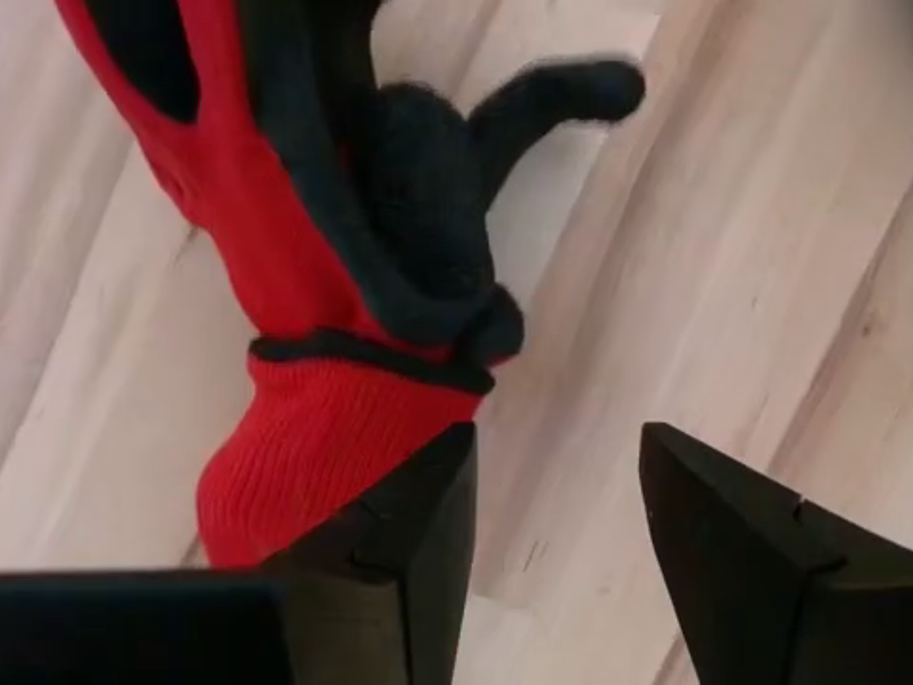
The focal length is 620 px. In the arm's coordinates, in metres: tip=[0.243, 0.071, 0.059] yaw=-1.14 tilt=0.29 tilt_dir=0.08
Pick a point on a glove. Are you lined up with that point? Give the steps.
Glove: at (335, 174)
Spot straight below the gripper: (518, 395)
Offset right in the image ≈ -0.039 m
Offset up in the image ≈ 0.050 m
Image right, in the arm's axes = (cos(yaw), sin(yaw)) = (cos(-1.14), sin(-1.14)) = (0.418, -0.909)
Image up, in the arm's axes = (-sin(yaw), cos(yaw)) = (0.909, 0.418)
Move = offset right · image right + offset up · image up = -0.039 · (0.418, -0.909) + 0.050 · (0.909, 0.418) = (0.029, 0.056) m
Goal = tip + move = (0.243, 0.071) + (0.029, 0.056) = (0.272, 0.127) m
Distance to move = √(0.029² + 0.056²) = 0.063 m
Lined up (within 0.02 m)? 0.063 ≥ 0.02, so no
